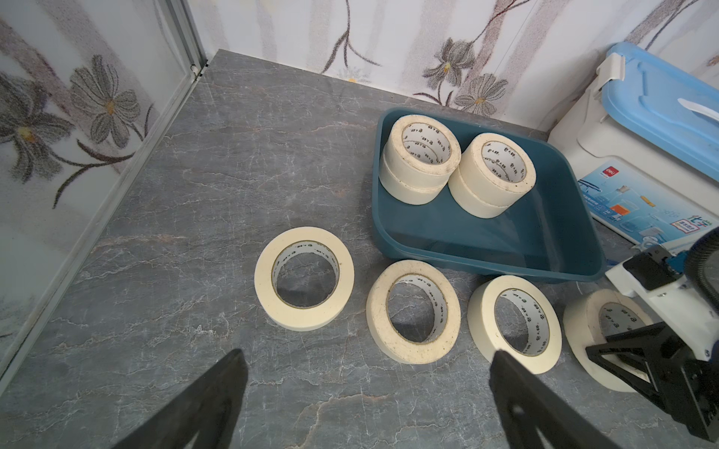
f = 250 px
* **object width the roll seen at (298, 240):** 115 millimetres
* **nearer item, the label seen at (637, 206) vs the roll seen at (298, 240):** the roll
